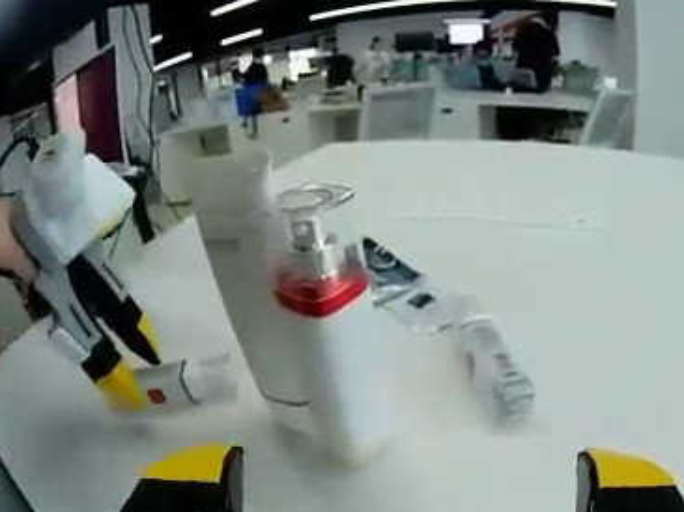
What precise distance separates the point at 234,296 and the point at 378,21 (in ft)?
18.552

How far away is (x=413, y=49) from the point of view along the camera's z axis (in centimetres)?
466.1

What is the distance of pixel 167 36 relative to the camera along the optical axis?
4.521 m

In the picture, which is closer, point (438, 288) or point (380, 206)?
point (438, 288)

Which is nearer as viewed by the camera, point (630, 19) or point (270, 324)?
point (270, 324)

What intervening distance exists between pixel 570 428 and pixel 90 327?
0.342 meters

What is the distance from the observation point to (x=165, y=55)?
15.200 feet

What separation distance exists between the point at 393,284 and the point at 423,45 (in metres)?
5.127

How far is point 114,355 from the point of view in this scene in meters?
0.253

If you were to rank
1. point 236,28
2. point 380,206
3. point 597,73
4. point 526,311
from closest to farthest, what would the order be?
point 526,311 < point 380,206 < point 597,73 < point 236,28

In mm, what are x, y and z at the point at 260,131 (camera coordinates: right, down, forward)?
(-627, -929, 2823)

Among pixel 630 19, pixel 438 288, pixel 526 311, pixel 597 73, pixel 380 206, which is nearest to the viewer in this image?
pixel 526 311

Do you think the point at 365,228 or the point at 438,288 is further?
the point at 365,228

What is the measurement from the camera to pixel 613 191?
0.583 metres

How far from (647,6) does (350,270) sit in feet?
9.659

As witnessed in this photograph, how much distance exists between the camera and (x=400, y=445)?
0.234 m

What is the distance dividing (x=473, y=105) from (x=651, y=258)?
2.080 m

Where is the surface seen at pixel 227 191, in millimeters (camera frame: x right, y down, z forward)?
(-58, -32, 189)

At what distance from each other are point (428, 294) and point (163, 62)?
574.8cm

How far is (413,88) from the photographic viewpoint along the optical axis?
71.49 inches

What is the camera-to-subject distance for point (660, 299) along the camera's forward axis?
301 millimetres

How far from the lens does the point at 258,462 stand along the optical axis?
23.7 cm

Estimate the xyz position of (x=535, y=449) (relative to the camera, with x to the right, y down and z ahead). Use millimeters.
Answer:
(119, 124, 206)
